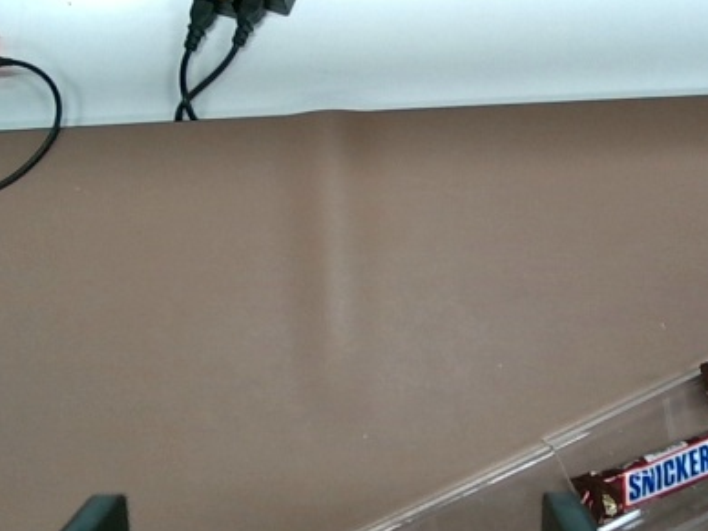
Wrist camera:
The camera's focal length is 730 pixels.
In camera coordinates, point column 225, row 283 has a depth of 61 cm.
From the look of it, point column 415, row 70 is 65 cm from the camera.
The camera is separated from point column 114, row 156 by 65 cm.
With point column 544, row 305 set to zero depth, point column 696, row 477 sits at -9 cm.
